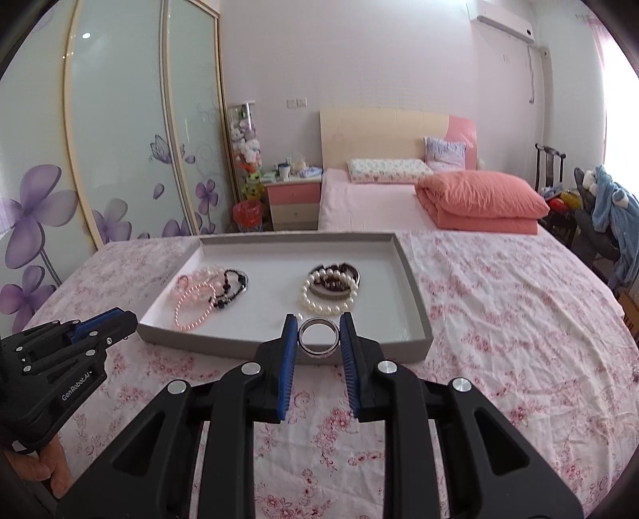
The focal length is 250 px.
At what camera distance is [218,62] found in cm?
157.9

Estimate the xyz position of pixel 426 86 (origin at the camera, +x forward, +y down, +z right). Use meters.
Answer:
(1.680, -1.574, 0.977)

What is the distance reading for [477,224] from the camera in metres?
1.014

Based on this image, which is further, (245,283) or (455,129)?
(455,129)

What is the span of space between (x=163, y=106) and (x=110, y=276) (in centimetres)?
135.1

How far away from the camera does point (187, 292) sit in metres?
0.285

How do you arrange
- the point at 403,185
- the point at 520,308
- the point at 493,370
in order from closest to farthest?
the point at 493,370, the point at 520,308, the point at 403,185

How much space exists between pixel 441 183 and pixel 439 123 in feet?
4.024

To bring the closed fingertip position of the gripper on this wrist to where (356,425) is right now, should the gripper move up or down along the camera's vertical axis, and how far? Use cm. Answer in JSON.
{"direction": "down", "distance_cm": 9.6}

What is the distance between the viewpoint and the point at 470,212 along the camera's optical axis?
3.229 ft

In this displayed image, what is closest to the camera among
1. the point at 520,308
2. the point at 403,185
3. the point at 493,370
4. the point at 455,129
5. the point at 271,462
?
the point at 271,462

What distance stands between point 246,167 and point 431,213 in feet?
5.164

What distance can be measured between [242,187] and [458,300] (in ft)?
7.034

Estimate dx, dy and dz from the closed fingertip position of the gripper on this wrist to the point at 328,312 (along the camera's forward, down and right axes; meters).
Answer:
(0.138, 0.022, 0.009)

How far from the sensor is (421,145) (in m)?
1.914

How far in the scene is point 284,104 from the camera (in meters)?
1.875

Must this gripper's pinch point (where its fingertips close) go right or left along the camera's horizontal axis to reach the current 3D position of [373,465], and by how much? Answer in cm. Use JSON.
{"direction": "right", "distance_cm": 3.9}

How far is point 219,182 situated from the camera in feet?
6.431

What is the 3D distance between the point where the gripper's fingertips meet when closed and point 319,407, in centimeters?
10.0

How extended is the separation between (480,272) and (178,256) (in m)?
0.522

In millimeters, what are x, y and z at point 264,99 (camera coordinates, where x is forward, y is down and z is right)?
(1848, -1438, -488)

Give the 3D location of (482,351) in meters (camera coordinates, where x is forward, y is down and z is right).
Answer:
(0.202, 0.096, 0.170)

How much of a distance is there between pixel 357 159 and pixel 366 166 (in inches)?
8.37

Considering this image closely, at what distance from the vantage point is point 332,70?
168.9cm

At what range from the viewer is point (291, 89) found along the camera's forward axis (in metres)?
1.796

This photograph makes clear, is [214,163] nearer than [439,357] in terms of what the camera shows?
No
